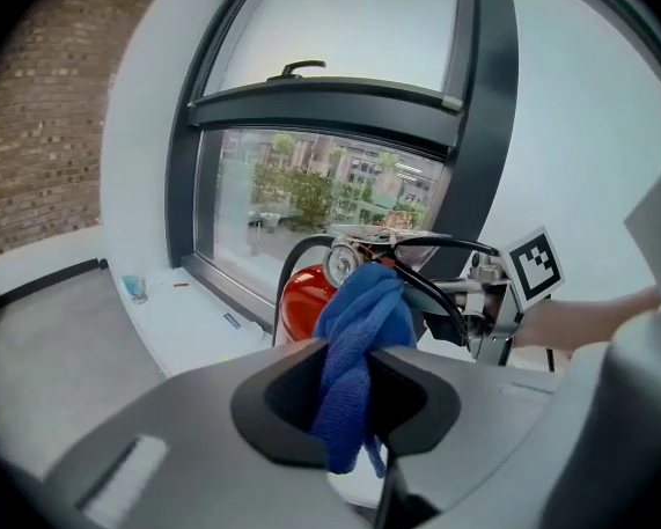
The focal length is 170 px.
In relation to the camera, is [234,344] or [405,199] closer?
[405,199]

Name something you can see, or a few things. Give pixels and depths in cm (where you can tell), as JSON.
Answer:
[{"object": "fire extinguisher", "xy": [305, 296]}, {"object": "blue cloth", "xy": [362, 309], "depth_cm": 10.0}]

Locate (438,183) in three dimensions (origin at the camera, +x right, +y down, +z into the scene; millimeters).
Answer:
(220, -165, 299)

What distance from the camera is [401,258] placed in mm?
131

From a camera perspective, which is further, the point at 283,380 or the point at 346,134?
the point at 346,134

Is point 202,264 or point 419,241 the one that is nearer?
point 419,241

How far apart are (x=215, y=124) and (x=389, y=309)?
2.477 feet

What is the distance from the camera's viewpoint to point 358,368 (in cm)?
8.6

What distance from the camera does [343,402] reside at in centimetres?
7.7

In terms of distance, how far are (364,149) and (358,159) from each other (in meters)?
0.027

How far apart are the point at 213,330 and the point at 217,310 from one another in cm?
9.1

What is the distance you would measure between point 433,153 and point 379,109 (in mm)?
141

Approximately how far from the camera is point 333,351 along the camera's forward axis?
9.3cm

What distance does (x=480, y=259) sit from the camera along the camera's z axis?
0.183 m

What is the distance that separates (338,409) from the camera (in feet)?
0.248

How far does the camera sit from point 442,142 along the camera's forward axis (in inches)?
8.81

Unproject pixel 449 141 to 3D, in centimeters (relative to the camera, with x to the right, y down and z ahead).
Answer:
(20.1, -20.6, 21.8)

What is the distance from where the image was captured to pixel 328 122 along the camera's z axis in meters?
0.296
